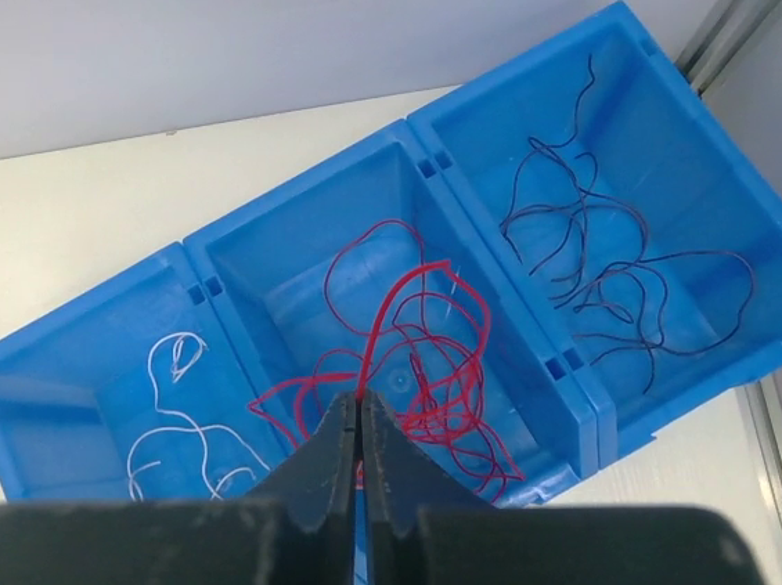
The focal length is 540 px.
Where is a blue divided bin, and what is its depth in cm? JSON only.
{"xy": [665, 158], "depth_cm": 34.2}
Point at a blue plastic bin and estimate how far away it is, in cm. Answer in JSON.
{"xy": [262, 259], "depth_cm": 36.9}
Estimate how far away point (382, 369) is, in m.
0.401
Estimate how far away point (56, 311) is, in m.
0.317
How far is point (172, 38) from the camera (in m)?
0.364
